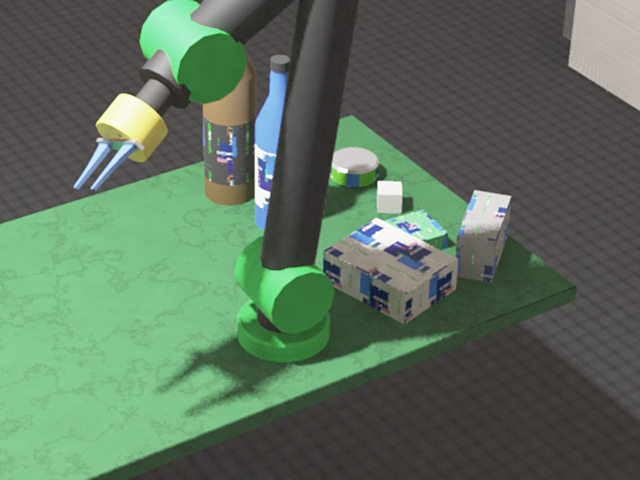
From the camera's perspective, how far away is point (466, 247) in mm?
2670

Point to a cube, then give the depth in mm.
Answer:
(389, 197), 2835 mm

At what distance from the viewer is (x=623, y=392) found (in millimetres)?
3636

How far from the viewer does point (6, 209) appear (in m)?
4.172

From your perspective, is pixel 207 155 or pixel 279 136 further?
pixel 207 155

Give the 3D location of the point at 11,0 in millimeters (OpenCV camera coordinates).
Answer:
(-928, -720, 5123)

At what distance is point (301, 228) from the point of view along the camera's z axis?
7.943 ft

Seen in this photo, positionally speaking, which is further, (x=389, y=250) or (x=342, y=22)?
(x=389, y=250)

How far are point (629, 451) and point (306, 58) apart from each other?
150.8cm

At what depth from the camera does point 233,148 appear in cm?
280.0

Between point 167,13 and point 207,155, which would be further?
point 207,155

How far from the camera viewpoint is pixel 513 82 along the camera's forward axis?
15.642 ft

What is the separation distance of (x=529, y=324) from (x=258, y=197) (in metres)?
1.222

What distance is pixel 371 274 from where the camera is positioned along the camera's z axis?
8.541 feet

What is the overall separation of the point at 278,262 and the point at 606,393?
138.8 centimetres

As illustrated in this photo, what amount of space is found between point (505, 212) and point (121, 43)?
7.913 feet

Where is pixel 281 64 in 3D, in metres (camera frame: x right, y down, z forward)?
(-0.060, -0.273, 2.649)

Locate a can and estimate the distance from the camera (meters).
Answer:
(354, 167), 2.906 meters

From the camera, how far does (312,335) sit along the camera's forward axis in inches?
98.88
